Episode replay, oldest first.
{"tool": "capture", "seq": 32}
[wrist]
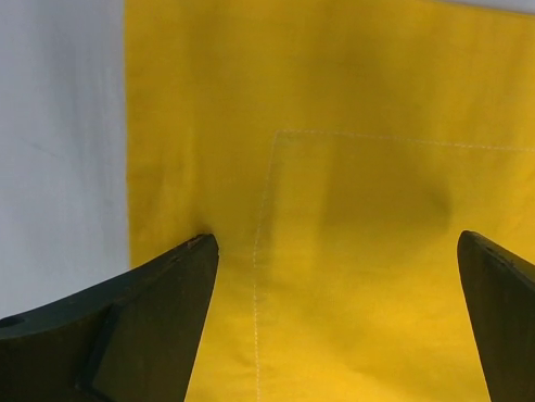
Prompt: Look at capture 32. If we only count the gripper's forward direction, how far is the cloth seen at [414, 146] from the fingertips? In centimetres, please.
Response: 2.4

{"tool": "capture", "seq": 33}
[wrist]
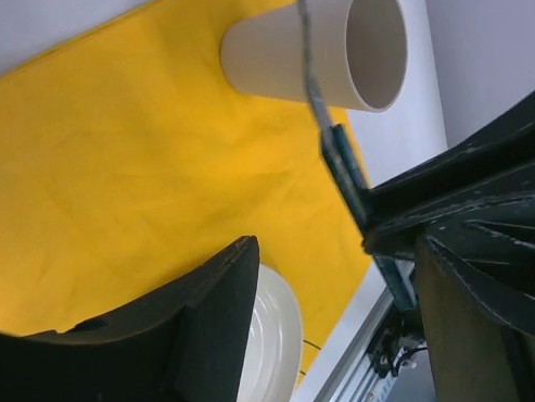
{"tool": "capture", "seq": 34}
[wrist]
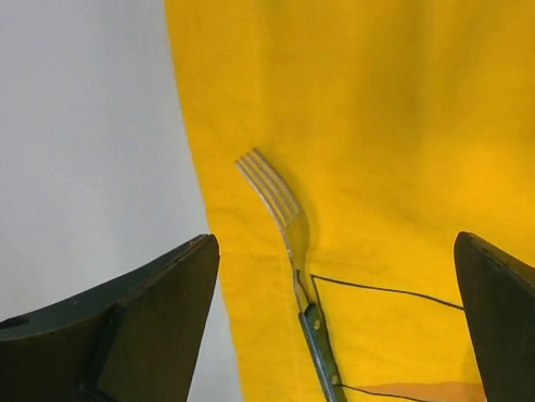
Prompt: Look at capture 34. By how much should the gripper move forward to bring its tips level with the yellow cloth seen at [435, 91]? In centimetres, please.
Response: 7.7

